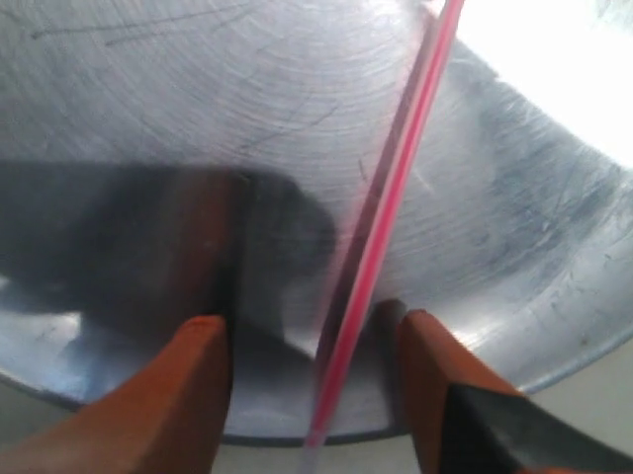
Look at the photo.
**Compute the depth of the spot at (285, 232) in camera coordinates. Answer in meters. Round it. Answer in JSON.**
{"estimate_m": 0.12}

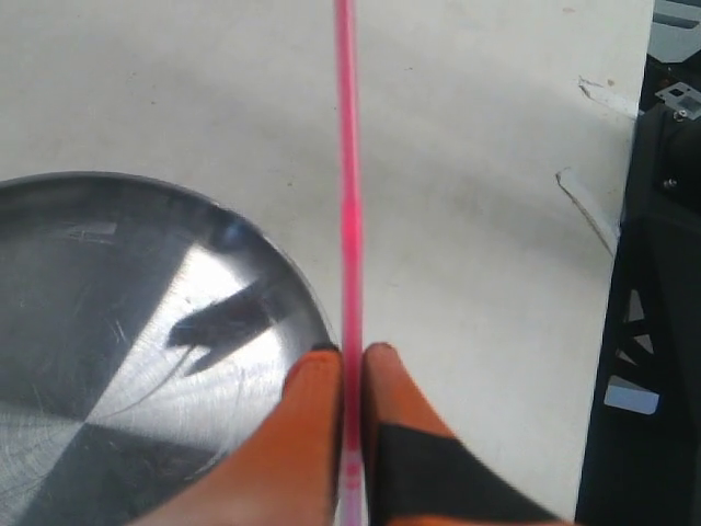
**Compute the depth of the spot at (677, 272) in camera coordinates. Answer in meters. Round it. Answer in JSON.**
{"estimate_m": 0.39}

